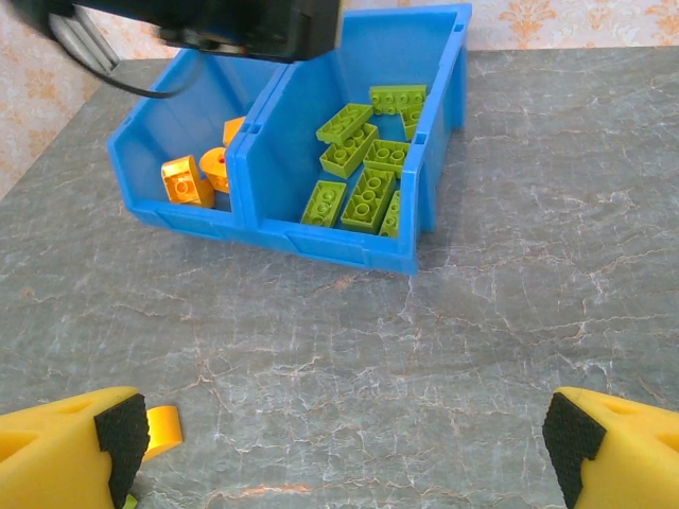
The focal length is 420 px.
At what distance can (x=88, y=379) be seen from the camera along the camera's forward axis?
15.51 inches

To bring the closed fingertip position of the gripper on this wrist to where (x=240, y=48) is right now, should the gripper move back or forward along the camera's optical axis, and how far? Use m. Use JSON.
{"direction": "forward", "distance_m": 0.160}

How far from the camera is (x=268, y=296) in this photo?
1.292 feet

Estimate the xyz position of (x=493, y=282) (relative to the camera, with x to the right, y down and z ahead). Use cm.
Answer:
(12.6, 2.7, 34.7)

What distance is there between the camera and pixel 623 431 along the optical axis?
7.0 centimetres

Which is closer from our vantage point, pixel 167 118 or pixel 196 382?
pixel 196 382

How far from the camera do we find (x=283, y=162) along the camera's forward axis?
38.1cm

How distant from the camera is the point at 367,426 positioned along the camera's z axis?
31.2cm

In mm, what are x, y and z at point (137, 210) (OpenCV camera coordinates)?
(-210, -41, 420)

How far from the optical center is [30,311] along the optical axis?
1.506 ft

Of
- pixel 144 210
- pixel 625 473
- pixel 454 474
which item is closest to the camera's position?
pixel 625 473

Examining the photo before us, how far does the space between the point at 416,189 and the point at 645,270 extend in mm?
197

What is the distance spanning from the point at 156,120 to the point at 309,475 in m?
0.366

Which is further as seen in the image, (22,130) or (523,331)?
(22,130)

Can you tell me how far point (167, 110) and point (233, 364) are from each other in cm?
27.4

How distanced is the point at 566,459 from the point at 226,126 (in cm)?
51.0

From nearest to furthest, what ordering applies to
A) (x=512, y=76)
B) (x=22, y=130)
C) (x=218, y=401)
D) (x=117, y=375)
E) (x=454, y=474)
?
1. (x=454, y=474)
2. (x=218, y=401)
3. (x=117, y=375)
4. (x=512, y=76)
5. (x=22, y=130)

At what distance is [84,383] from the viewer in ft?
1.287

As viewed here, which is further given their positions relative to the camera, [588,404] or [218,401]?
[218,401]

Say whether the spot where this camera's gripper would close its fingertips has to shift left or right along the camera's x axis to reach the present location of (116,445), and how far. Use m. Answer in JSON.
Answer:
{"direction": "left", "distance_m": 0.046}

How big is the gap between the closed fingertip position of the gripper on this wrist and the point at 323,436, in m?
0.247

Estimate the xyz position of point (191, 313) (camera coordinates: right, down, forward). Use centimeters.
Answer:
(-14.9, 6.1, 40.5)

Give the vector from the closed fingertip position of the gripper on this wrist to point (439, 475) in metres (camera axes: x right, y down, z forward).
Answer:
(0.066, 0.120, 0.190)

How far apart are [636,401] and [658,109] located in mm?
288

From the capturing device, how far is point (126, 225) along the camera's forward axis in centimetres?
49.5

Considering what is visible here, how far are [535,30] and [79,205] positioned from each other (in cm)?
60.4

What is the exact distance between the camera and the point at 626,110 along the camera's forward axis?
1.335 ft
